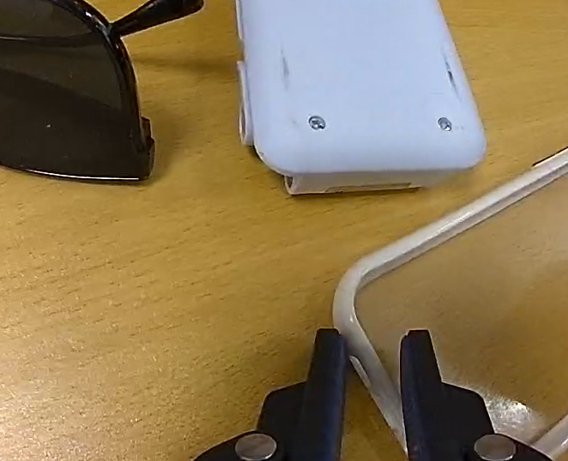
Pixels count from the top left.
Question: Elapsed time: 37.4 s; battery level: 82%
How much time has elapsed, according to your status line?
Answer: The elapsed time is 37.4 seconds.

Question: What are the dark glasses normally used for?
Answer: shielding eyes from sunlight

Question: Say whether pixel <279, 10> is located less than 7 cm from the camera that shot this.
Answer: No

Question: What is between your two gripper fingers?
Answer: the edge of a clear case with a white rim

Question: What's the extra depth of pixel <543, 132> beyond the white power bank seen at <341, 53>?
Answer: ~3.8 cm

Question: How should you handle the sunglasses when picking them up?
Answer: gently, without scratching the lenses

